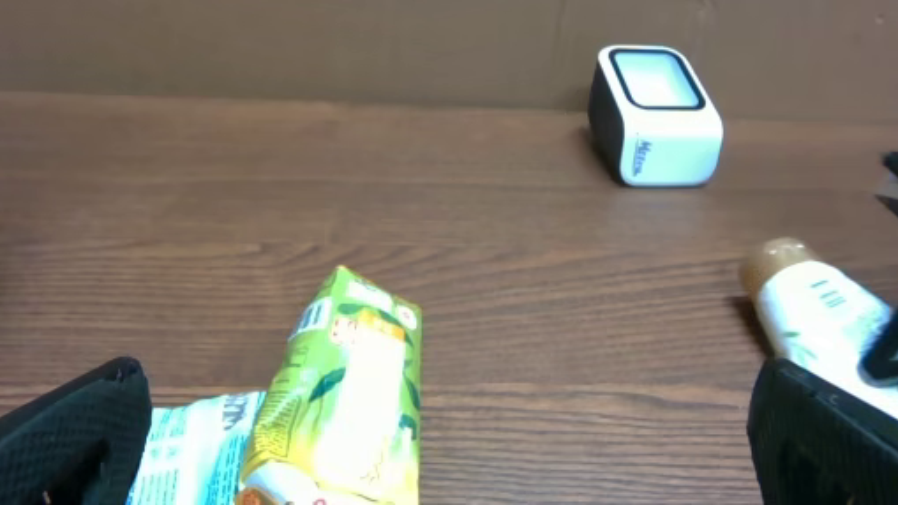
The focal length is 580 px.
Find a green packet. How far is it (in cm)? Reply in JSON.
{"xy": [334, 452], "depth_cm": 22.1}
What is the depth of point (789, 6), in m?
0.590
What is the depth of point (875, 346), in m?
0.285
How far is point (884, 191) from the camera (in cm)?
31.9
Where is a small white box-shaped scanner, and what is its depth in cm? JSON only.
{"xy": [651, 110], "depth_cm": 48.3}
